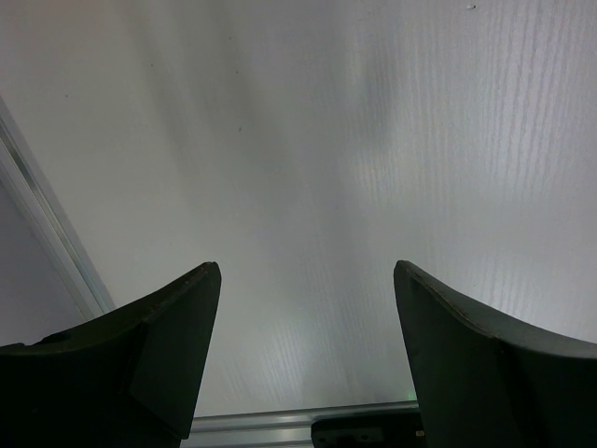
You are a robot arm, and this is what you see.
What distance separates the point at (443, 232) from the camera?
Answer: 23.9 cm
Which of these is closer to the viewer: the point at (565, 196) or the point at (339, 46)?
Answer: The point at (339, 46)
The point at (15, 165) is how far from the camera?
Answer: 23.3 cm
What depth would a depth sensor at the camera report for the point at (330, 189)?
Answer: 22.9 cm
Which sits in front relative to the camera, the point at (424, 423) or the point at (277, 313)?
Answer: The point at (424, 423)
